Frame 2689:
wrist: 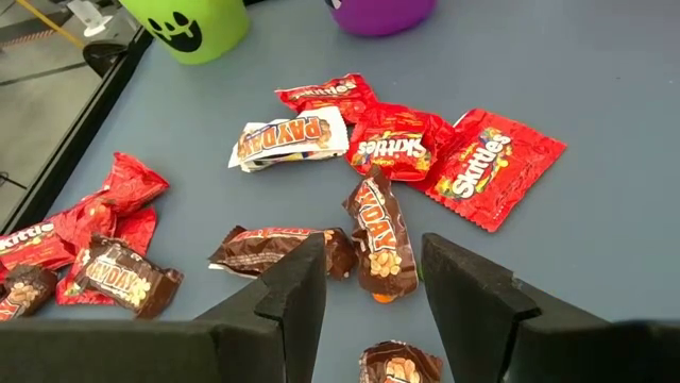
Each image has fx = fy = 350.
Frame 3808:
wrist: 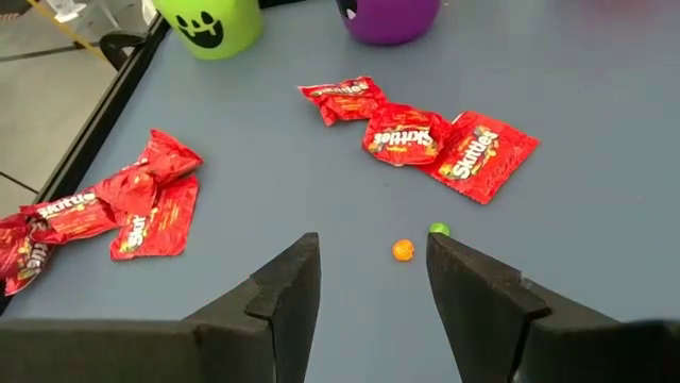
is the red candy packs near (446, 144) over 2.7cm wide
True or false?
true
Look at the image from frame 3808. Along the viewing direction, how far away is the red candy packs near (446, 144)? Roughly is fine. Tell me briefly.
In camera coordinates, the red candy packs near (446, 144) has a depth of 30cm.
